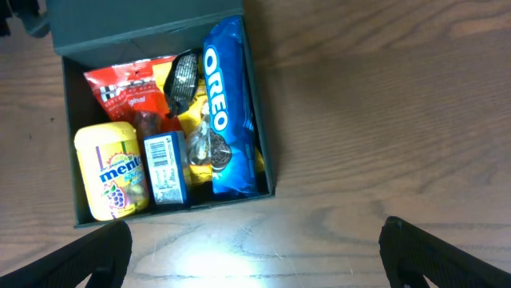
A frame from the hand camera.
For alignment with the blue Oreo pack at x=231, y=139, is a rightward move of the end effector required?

no

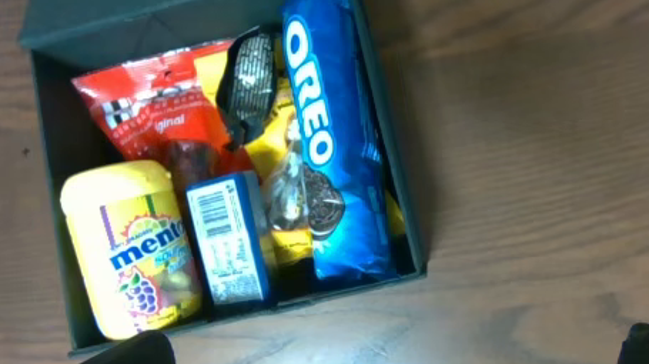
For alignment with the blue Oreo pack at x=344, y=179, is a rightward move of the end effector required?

no

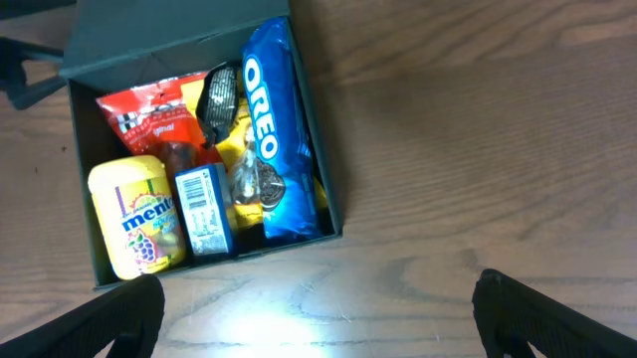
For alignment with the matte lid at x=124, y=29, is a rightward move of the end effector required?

no

